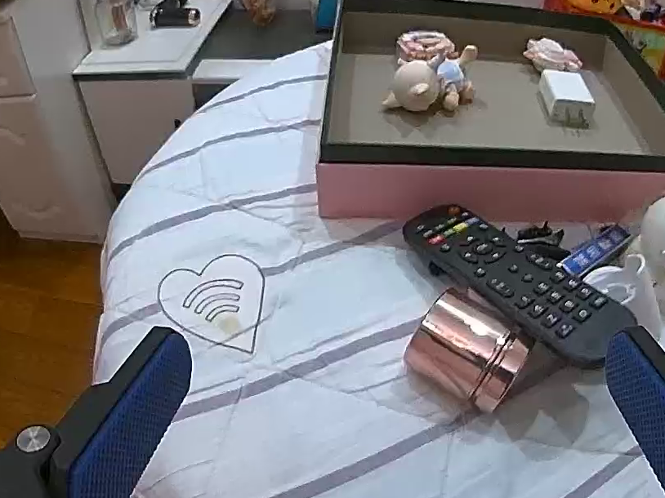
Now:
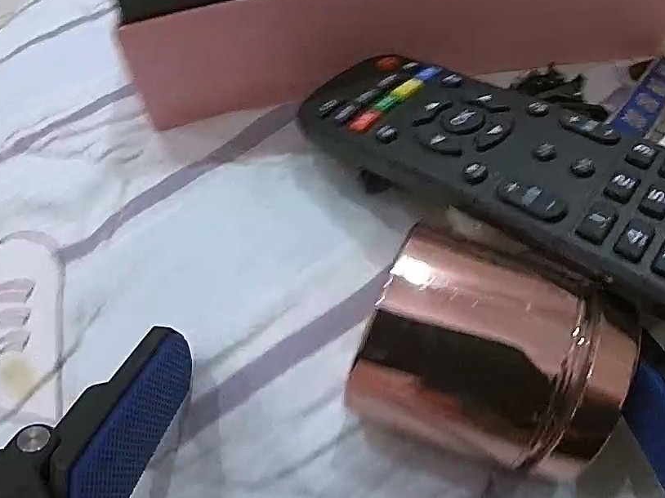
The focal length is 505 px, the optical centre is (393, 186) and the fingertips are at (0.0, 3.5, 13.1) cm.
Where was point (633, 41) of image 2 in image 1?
[607, 212]
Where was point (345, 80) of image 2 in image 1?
[430, 215]
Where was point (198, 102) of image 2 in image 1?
[349, 209]
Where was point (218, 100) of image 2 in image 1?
[359, 210]
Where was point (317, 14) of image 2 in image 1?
[423, 180]
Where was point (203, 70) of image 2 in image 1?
[355, 194]
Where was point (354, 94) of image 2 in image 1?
[434, 225]
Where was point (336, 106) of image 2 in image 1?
[424, 229]
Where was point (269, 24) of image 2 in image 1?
[397, 180]
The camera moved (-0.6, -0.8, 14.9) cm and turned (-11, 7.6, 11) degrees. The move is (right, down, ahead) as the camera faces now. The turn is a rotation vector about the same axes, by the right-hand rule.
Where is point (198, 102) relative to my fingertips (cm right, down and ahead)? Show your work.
Match in image 1: (349, 209)
Lens distortion: too large to triangulate
Depth ≈ 16.1 cm
Right of the camera ≈ -6.6 cm
Down from the camera ≈ -2.8 cm
From the fingertips = (right, down, depth) − fingertips = (-6.6, -2.8, 16.1) − (0.0, 3.5, 13.1) = (-6.6, -6.3, 3.0) cm
Is that point where the fingertips would close? no
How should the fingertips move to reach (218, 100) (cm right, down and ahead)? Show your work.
Match in image 1: (359, 210)
Lens distortion: too large to triangulate
Depth ≈ 16.3 cm
Right of the camera ≈ -6.0 cm
Down from the camera ≈ -2.9 cm
From the fingertips = (right, down, depth) − fingertips = (-6.0, -2.9, 16.3) − (0.0, 3.5, 13.1) = (-6.0, -6.4, 3.2) cm
Is that point where the fingertips would close? no
